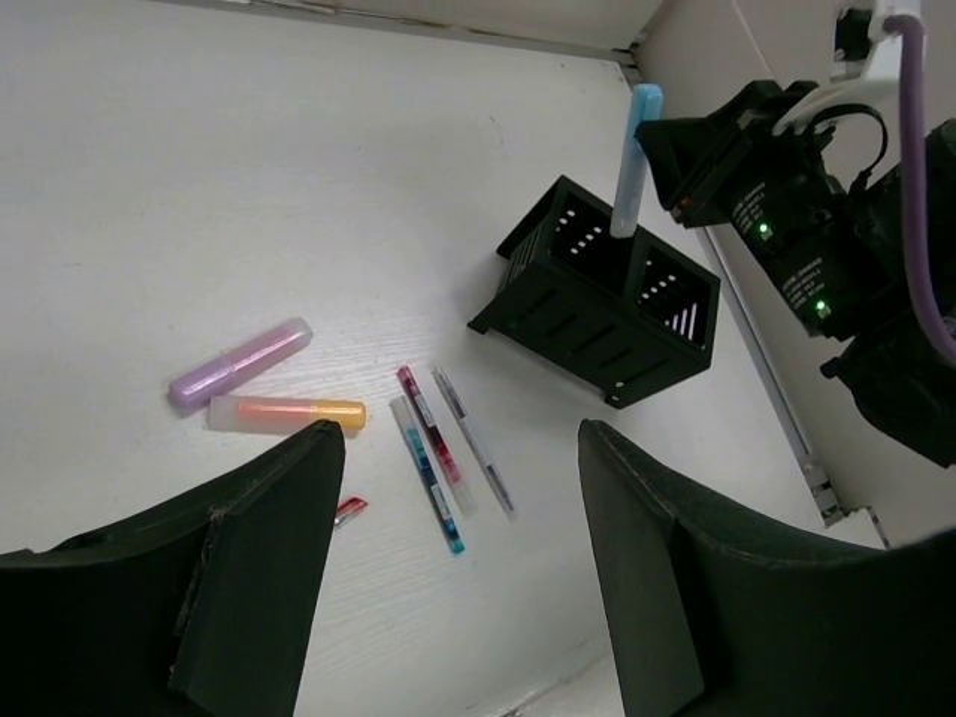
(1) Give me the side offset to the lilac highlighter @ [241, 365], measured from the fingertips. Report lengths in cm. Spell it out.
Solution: Left by eighteen centimetres.
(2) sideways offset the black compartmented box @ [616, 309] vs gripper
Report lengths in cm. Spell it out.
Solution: Right by twelve centimetres.
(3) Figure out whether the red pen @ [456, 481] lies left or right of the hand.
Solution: Left.
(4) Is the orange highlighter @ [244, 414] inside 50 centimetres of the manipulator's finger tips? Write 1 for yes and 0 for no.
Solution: 1
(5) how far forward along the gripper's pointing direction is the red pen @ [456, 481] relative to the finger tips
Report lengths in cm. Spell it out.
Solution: Sixteen centimetres.
